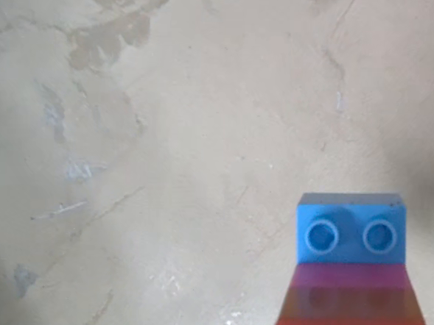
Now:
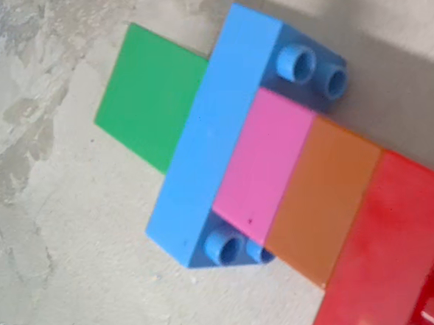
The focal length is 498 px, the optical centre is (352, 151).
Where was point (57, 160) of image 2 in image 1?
[151, 51]
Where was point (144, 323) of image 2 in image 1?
[225, 185]
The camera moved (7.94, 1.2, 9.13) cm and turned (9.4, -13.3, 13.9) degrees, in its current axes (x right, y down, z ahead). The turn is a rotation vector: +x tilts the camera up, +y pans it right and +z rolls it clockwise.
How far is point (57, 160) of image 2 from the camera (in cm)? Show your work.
In image 1: (151, 51)
Lens distortion: small, but non-square pixels can throw off triangulation
Estimated depth ≈ 21.7 cm
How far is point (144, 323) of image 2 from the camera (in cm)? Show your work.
In image 1: (225, 185)
Lens distortion: small, but non-square pixels can throw off triangulation
Estimated depth ≈ 17.7 cm
